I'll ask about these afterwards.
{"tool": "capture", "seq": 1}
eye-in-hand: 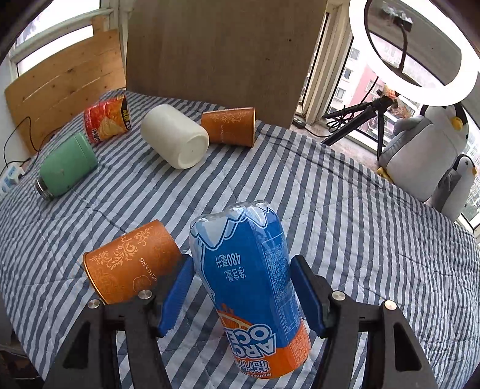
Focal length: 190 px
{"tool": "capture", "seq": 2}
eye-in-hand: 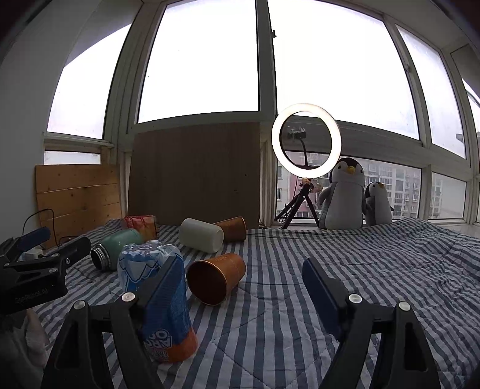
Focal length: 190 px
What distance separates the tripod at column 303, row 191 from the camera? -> ~0.634m
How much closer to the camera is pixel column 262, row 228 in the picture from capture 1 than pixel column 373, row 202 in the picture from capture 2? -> 0.518m
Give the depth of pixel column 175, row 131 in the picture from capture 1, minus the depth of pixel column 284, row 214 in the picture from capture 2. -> -0.490m
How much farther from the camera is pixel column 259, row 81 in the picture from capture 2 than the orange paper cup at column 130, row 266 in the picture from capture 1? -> 0.566m
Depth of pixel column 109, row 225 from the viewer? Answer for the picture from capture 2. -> ~0.612m
